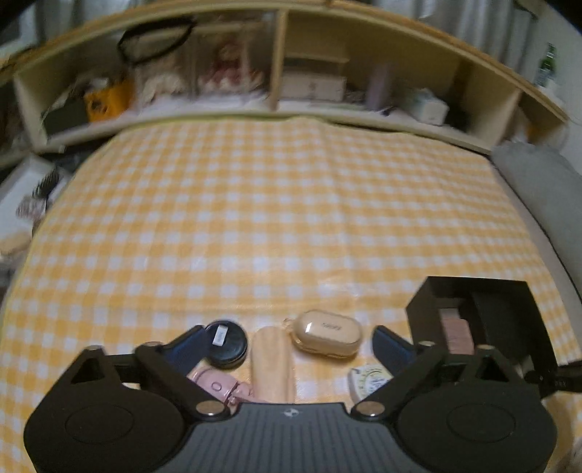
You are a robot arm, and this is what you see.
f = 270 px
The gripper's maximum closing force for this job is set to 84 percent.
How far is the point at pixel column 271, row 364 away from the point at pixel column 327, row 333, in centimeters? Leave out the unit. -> 6.2
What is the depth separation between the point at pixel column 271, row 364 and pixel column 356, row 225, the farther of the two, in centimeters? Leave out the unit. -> 15.4
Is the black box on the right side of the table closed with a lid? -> No, the box is open at the top.
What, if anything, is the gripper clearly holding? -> Nothing clearly visible.
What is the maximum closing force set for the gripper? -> 84 percent.
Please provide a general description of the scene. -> A table covered with a yellow-and-white checked cloth holds several small objects, including a round black item, rounded beige items and an open black box on the right. A wooden shelf with assorted items stands along the far edge of the table. Dark gripper parts are visible at the bottom of the photo.
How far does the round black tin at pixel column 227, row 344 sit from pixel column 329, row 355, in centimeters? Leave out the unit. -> 10.4
